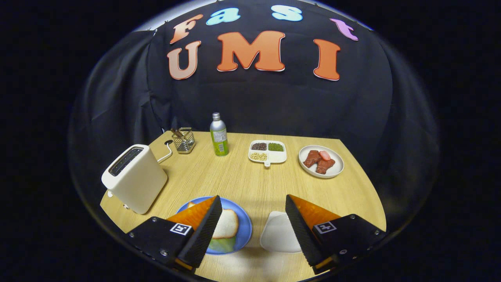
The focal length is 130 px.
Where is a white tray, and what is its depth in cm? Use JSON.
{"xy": [275, 157], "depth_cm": 52.0}
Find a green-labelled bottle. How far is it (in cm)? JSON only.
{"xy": [218, 126], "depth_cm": 46.9}
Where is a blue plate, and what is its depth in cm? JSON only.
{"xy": [244, 232], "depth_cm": 24.5}
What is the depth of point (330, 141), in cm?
66.8
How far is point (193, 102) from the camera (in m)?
0.773
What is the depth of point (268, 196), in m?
0.366
